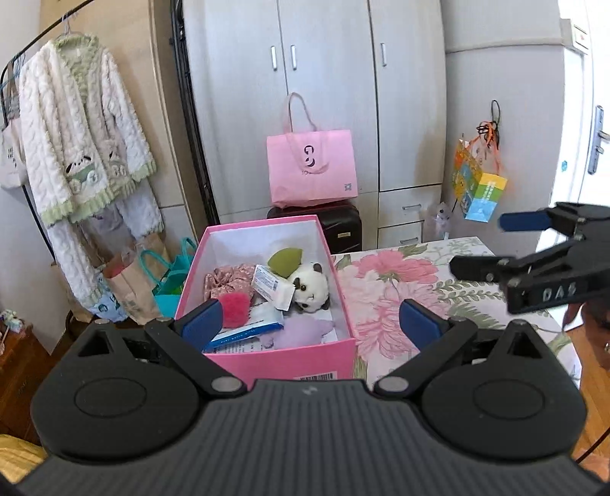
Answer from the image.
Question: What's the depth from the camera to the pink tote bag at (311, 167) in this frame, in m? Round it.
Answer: 1.00 metres

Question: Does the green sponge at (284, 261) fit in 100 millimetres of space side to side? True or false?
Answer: true

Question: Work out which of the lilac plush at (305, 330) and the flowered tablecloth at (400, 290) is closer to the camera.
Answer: the lilac plush

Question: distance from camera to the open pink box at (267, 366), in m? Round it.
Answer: 0.27 metres

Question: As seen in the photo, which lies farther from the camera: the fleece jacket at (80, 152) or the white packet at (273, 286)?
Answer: the fleece jacket

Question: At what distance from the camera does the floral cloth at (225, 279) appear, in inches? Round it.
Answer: 18 inches

